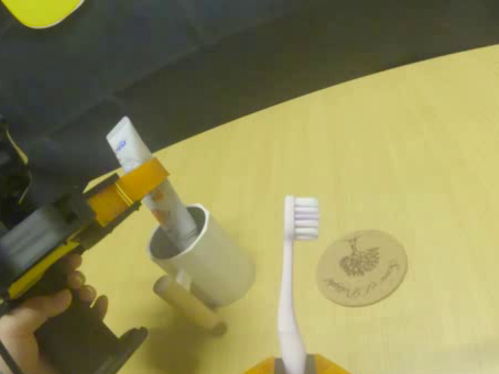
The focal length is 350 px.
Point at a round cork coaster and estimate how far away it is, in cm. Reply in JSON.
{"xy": [362, 266], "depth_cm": 35.6}
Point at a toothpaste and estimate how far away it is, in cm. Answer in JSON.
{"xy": [162, 200], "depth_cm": 31.2}
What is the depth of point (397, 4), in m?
0.509
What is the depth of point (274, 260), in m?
0.410
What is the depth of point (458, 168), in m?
0.402
